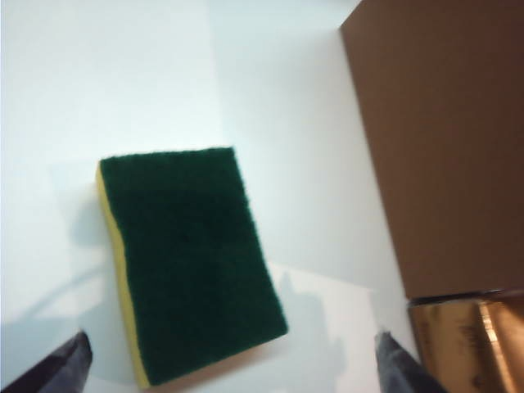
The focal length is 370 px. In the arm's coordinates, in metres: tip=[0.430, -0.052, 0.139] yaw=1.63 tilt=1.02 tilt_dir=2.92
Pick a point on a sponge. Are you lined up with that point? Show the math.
Sponge: pixel (199, 300)
Spot straight below the gripper: (171, 357)
Error right in the image: about 0.009 m
Error up in the image: about 0.024 m
Image right, in the arm's axes = (cos(yaw), sin(yaw)) = (cos(1.63), sin(1.63)) = (-0.059, 0.998)
Image up, in the arm's axes = (-sin(yaw), cos(yaw)) = (-0.998, -0.059)
Move = error right * image right + error up * image up = 0.009 * (-0.059, 0.998) + 0.024 * (-0.998, -0.059) = (-0.024, 0.008) m
New position = tip + move = (0.430, -0.052) + (-0.024, 0.008) = (0.406, -0.044) m
Length of the move = sqrt((-0.024)^2 + 0.008^2) = 0.025 m
Lined up (within 0.02 m)? 0.025 >= 0.02, so no
